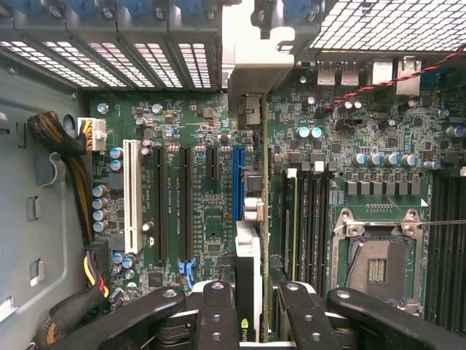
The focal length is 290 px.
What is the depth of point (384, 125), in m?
0.22
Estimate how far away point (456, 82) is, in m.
0.21
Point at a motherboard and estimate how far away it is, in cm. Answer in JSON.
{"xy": [350, 168], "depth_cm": 23.1}
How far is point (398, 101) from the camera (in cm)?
22.3
